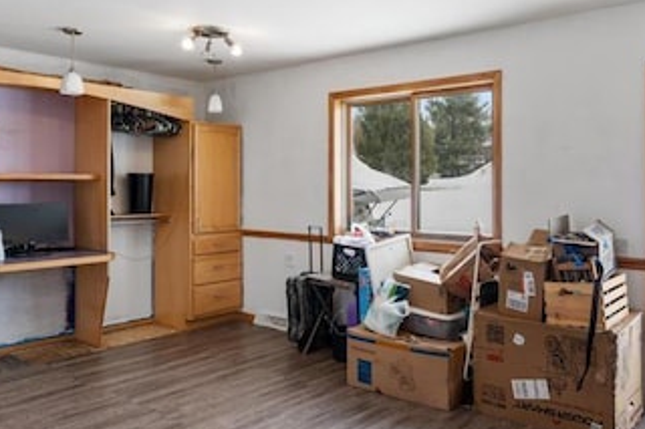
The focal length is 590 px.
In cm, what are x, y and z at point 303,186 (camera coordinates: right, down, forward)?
(-17, -27, 556)

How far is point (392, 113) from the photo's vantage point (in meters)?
5.00

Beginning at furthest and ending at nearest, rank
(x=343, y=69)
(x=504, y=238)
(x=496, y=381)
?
(x=343, y=69) > (x=504, y=238) > (x=496, y=381)

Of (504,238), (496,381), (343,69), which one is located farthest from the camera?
(343,69)

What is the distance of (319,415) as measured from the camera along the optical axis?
142 inches

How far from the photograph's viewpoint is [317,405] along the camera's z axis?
3.76 meters

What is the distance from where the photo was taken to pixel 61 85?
4.52 meters

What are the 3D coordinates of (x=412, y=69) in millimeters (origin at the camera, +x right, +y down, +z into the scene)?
(729, -1172, 4671)

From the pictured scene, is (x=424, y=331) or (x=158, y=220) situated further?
(x=158, y=220)

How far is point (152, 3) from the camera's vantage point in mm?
3713

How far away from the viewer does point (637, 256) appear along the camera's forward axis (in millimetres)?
3520

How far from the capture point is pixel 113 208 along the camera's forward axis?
5.60 metres

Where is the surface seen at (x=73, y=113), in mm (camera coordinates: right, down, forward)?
(-2165, -896, 5333)

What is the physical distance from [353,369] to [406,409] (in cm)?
55

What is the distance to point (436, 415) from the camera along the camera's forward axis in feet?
11.7

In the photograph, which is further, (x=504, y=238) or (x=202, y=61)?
(x=202, y=61)

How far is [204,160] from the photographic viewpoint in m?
5.77

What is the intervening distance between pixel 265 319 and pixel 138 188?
173 centimetres

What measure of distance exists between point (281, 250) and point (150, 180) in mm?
1405

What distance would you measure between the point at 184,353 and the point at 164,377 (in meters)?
0.61

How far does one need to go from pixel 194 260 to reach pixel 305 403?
2.31m

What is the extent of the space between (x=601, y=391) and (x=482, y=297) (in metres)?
0.95

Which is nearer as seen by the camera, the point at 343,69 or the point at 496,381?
the point at 496,381
